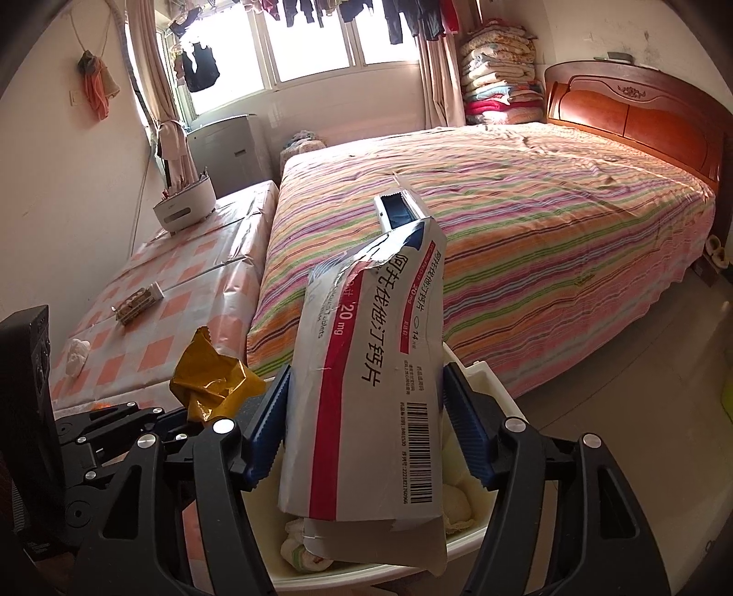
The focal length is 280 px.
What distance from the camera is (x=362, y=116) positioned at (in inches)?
89.69

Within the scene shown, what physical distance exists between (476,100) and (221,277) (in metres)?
2.660

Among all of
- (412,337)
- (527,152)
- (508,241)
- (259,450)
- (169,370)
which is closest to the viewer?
(259,450)

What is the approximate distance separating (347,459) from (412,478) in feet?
0.079

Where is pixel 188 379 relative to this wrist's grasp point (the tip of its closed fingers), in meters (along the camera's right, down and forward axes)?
(-0.111, 0.011, 0.013)

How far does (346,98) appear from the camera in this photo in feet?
7.040

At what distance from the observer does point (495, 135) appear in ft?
3.491

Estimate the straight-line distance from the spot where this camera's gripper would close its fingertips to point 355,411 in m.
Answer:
0.045

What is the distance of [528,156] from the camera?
0.676m

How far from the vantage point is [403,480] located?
7.9cm

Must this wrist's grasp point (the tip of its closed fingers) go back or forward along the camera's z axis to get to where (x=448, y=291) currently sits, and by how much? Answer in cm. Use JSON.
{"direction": "forward", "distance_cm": 19.5}

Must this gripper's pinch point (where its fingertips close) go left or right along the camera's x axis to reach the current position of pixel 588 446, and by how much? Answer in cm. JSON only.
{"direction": "right", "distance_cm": 6.2}

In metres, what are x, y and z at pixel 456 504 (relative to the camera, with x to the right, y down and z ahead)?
(0.083, 0.190, 0.204)

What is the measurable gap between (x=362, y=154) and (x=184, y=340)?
879 millimetres

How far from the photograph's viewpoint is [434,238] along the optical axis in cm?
12.8

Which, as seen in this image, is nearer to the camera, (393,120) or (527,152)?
(527,152)

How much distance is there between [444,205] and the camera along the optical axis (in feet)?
1.400

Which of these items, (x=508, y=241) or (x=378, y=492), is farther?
(x=508, y=241)

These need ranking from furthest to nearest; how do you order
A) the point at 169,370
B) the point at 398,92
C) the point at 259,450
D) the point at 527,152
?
the point at 398,92, the point at 527,152, the point at 169,370, the point at 259,450

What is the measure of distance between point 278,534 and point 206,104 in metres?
3.063

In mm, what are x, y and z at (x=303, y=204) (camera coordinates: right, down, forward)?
(-146, -216, 595)

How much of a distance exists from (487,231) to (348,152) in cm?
86.3

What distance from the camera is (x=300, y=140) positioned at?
211.5 centimetres

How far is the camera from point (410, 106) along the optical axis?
2.283 meters

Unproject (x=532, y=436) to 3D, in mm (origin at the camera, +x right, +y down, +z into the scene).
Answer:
(47, 39, 65)

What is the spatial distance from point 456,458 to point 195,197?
2.918 ft

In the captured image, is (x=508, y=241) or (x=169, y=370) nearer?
(x=169, y=370)
